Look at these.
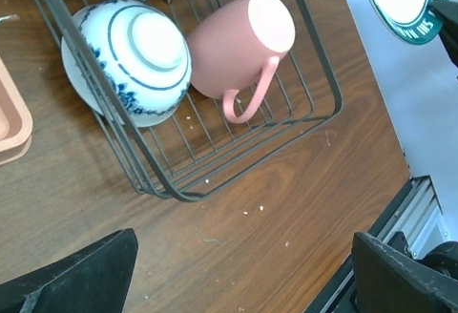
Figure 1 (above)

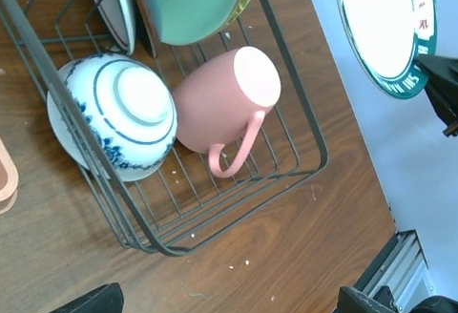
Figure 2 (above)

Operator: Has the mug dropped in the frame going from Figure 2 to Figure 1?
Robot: no
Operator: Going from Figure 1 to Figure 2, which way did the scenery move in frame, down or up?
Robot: down
